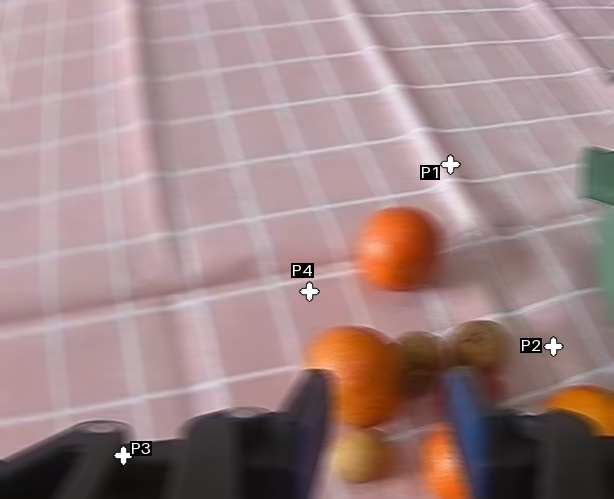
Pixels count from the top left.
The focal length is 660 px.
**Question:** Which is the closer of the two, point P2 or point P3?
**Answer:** Point P3.

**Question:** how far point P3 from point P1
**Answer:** 33.8 centimeters.

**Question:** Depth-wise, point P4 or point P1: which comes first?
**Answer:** Point P4.

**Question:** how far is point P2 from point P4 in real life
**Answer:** 13.0 centimeters.

